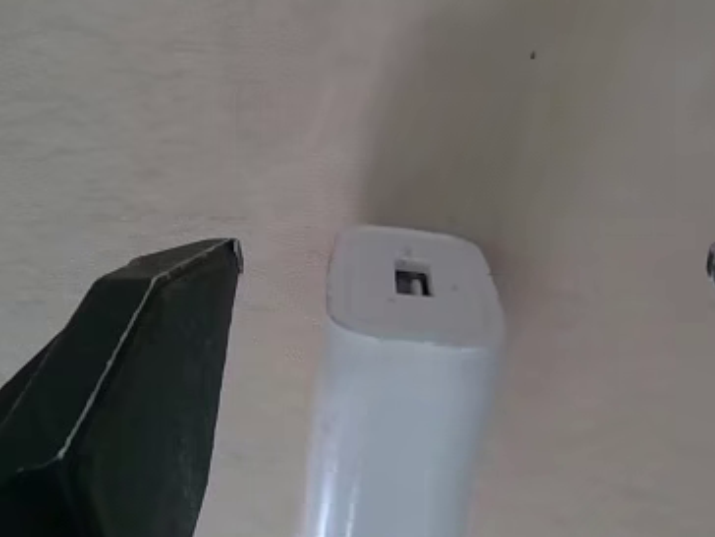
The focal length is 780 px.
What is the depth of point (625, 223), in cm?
13.6
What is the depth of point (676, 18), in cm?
12.8
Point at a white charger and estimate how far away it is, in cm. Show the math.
Location: (409, 368)
Edge pixels: (316, 404), (484, 424)
Span in the image = √((484 − 316)² + (424 − 404)²) = 169 px
True span ≈ 2.5 cm
Distance = focal length × true span / span in the image = 780 × 2.5 / 169 = 11.5 cm
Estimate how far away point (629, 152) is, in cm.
13.3
